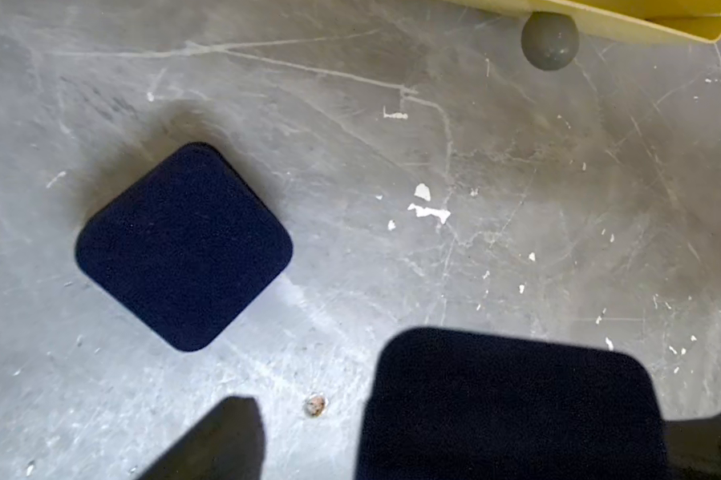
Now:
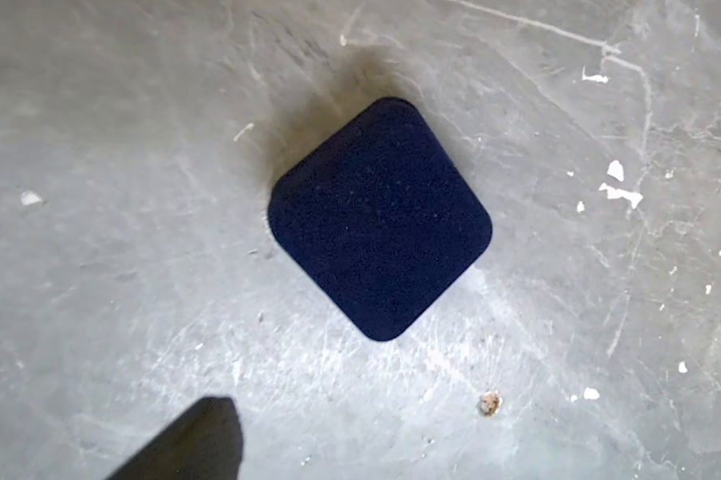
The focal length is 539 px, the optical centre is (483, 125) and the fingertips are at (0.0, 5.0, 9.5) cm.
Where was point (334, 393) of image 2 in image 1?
[157, 406]
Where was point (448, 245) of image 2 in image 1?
[247, 263]
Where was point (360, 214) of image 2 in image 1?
[160, 242]
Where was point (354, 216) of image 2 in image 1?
[154, 244]
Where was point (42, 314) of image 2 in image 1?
out of view
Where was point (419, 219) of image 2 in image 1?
[218, 243]
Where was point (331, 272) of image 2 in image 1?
[137, 294]
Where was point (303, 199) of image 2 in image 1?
[106, 232]
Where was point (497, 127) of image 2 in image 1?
[305, 162]
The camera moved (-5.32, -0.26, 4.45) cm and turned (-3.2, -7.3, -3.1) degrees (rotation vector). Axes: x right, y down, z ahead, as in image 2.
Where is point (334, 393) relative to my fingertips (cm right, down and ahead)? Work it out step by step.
In image 1: (157, 406)
Lens distortion: small
With the camera's turn undone = (157, 406) rotated by (3.2, 7.3, 3.1) degrees = (239, 338)
Parallax in x = 239 - 334 = -95 px
Pixels from centre = 239 - 483 = -244 px
Depth = (focal length * move right - pixels from centre * move ahead) / parallax = (539 * (-5.32) - (-244) * 4.45) / (-95) = (-2867.48 - (-1085.8)) / (-95) = -1781.68 / (-95) = 18.8 cm
Right of the camera ≈ -5.2 cm
Down from the camera ≈ 8.7 cm
From the fingertips = (right, down, depth) - fingertips = (-5.2, 8.7, 18.8) - (0.0, 5.0, 9.5) = (-5.2, 3.7, 9.3) cm
Between the fingers? no
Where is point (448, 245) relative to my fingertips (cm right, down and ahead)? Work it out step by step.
In image 1: (247, 263)
Lens distortion: small
With the camera's turn undone = (247, 263) rotated by (3.2, 7.3, 3.1) degrees = (321, 215)
Parallax in x = 321 - 448 = -127 px
Pixels from centre = 321 - 483 = -162 px
Depth = (focal length * move right - pixels from centre * move ahead) / parallax = (539 * (-5.32) - (-162) * 4.45) / (-127) = (-2867.48 - (-720.9)) / (-127) = -2146.58 / (-127) = 16.9 cm
Right of the camera ≈ -1.1 cm
Down from the camera ≈ 3.5 cm
From the fingertips = (right, down, depth) - fingertips = (-1.1, 3.5, 16.9) - (0.0, 5.0, 9.5) = (-1.1, -1.5, 7.4) cm
Between the fingers? no
